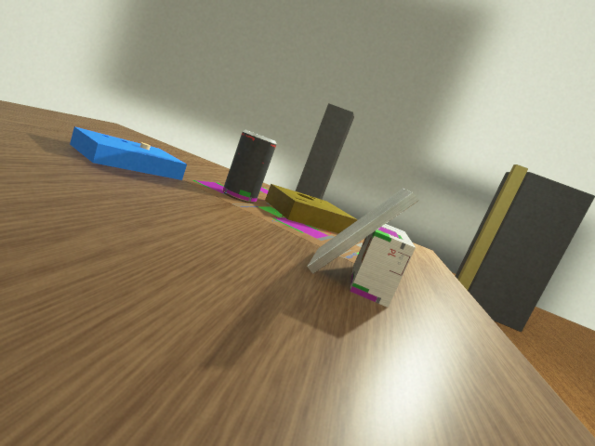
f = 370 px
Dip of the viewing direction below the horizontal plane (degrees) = 11
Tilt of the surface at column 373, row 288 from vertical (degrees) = 0
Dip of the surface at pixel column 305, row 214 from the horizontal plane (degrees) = 90
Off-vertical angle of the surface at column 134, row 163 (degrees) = 0
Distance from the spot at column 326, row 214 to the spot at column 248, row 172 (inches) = 6
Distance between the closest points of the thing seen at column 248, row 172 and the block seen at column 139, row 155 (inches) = 3
